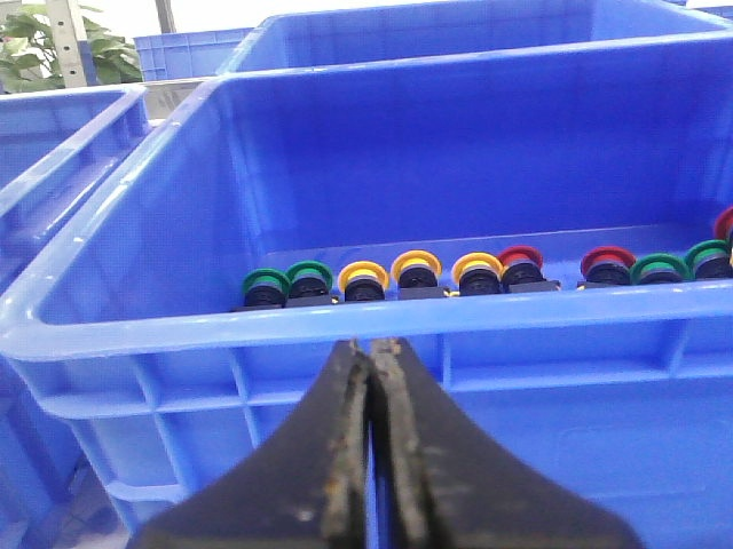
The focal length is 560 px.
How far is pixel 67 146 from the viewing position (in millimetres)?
321

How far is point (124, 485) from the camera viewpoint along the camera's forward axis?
0.705 ft

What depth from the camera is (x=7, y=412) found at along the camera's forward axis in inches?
10.13

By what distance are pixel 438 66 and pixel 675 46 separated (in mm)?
178

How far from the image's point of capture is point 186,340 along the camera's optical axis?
0.168 m

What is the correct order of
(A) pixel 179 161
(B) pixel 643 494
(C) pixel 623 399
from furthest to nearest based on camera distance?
(A) pixel 179 161, (B) pixel 643 494, (C) pixel 623 399

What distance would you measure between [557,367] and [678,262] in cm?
26.1

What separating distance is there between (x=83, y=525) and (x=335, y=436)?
0.276m

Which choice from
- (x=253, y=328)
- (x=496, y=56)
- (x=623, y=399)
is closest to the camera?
(x=253, y=328)

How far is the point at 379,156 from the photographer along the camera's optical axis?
46.9 cm

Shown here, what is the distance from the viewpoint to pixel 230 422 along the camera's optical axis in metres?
0.194

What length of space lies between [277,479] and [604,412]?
0.531 ft

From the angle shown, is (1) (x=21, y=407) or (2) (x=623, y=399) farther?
(1) (x=21, y=407)

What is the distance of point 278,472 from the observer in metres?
0.069

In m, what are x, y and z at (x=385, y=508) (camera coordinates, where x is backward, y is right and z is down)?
(-0.093, 0.003, 0.043)

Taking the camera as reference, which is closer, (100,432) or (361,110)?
(100,432)

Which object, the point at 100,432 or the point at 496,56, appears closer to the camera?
the point at 100,432

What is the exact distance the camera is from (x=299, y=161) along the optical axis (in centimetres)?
47.2

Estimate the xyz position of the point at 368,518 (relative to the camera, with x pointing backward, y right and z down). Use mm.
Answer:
(-150, 0, 72)

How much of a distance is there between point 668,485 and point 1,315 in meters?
0.247

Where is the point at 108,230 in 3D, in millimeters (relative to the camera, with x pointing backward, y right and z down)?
(-240, -110, -8)

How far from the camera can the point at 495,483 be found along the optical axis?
0.066 m

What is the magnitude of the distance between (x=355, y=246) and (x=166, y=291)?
239 mm
